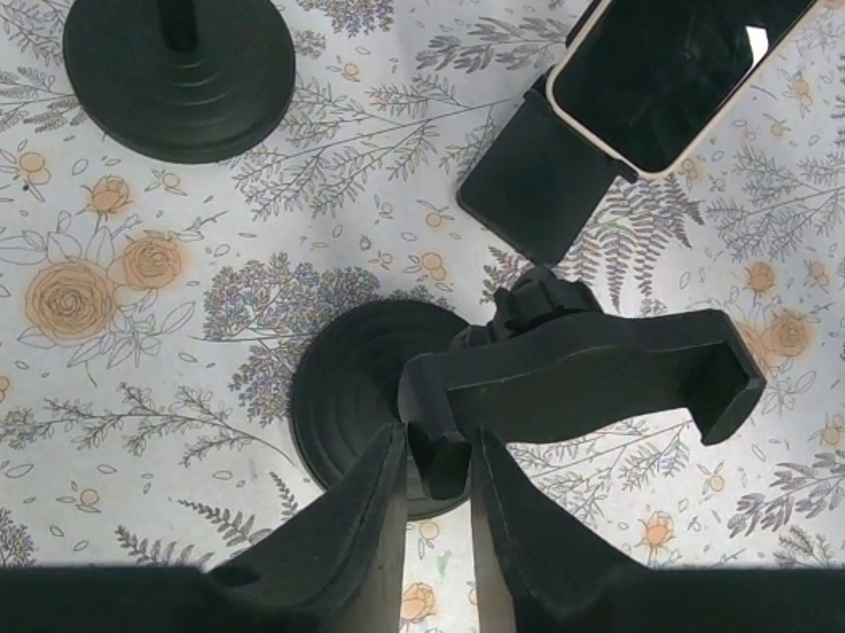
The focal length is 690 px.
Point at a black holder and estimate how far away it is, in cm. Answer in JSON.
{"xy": [180, 66], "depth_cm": 34.0}
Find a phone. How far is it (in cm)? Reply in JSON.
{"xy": [681, 29], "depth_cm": 30.2}
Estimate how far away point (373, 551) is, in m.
0.09
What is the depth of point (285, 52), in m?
0.36
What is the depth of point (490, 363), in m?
0.14
